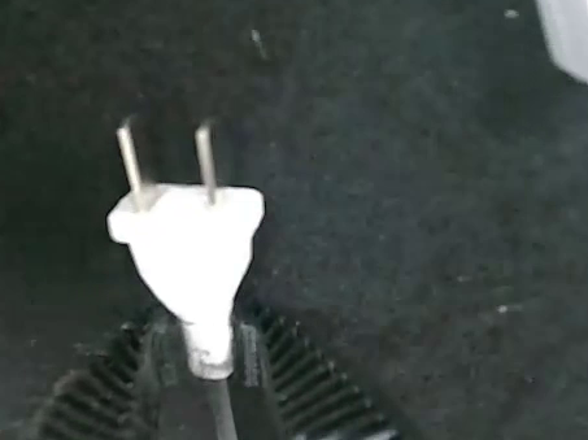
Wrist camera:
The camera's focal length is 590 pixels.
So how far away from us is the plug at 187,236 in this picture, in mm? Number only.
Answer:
96
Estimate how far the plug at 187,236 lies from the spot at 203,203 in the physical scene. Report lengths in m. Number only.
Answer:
0.006
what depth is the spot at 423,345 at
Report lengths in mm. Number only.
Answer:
116
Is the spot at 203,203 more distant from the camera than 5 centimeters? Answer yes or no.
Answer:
Yes.
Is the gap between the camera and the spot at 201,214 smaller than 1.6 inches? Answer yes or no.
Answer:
No.
